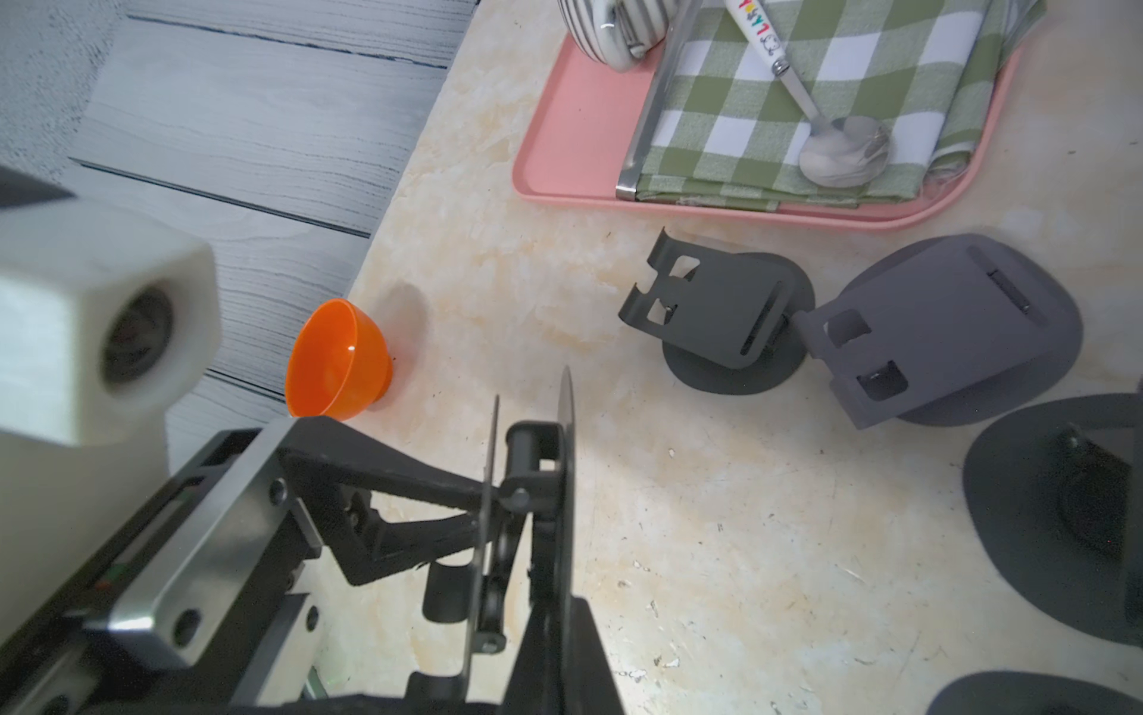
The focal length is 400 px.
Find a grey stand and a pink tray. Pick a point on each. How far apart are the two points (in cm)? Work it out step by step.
Grey stand: pixel (732, 346), depth ~ 21.7 cm
Pink tray: pixel (573, 150), depth ~ 33.7 cm
Offset across the image ~ 18.3 cm
Depth offset = 33.7 - 21.7 = 12.0 cm
Straight-line distance = sqrt(offset across the image**2 + depth offset**2) = sqrt(18.3**2 + 12.0**2) = 21.9 cm
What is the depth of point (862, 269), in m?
0.210
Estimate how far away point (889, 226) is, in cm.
20.2
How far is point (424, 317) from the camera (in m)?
0.392
